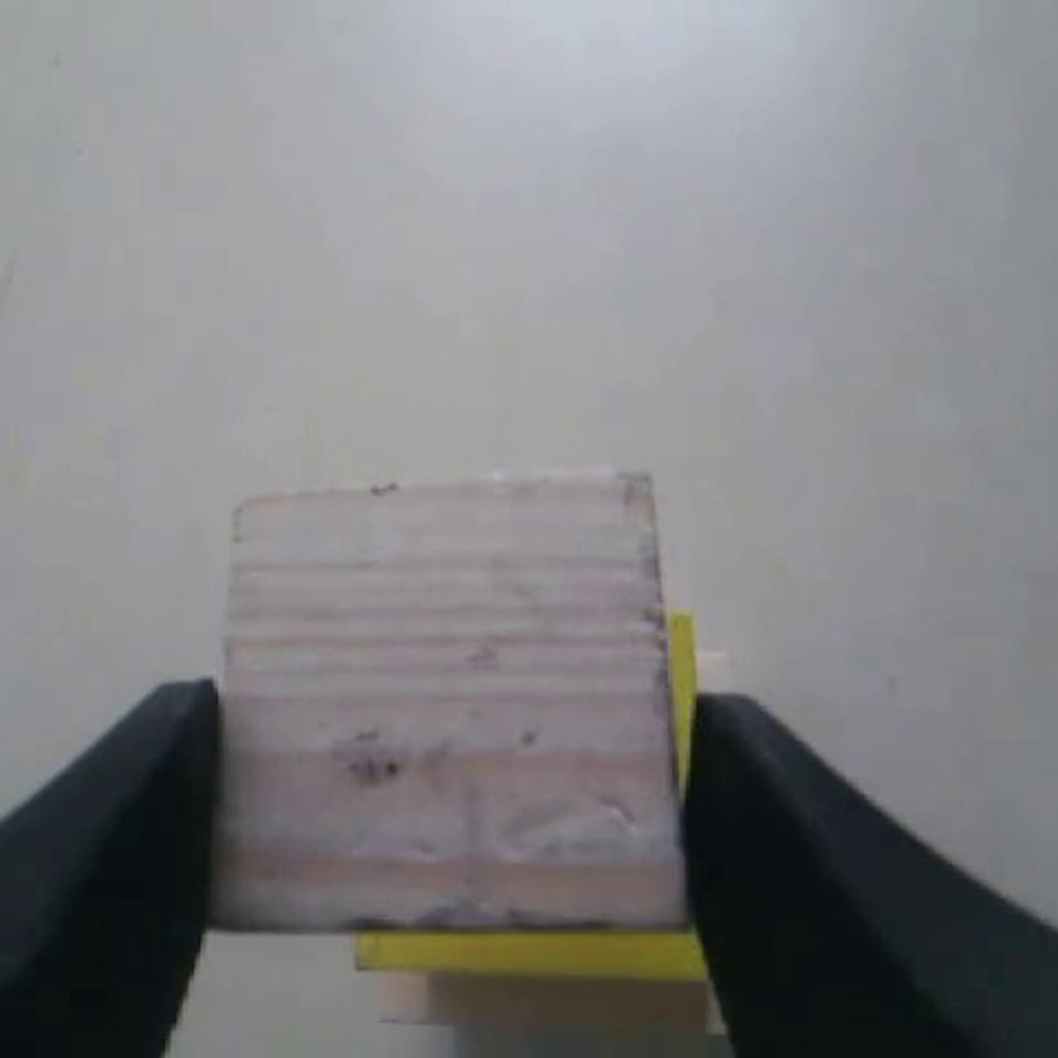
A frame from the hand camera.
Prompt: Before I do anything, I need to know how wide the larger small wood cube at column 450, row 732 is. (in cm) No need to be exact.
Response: around 5 cm

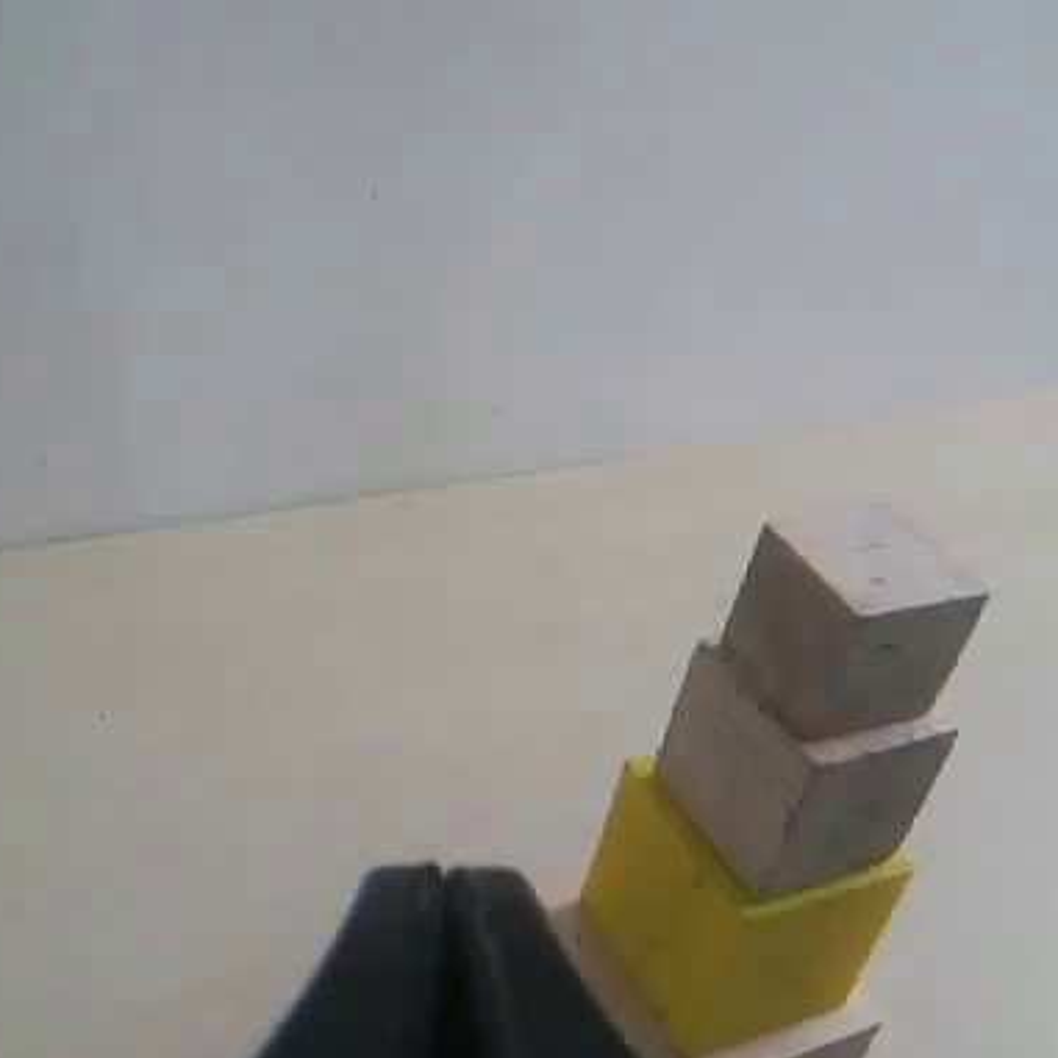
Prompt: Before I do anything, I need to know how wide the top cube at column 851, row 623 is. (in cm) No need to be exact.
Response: around 5 cm

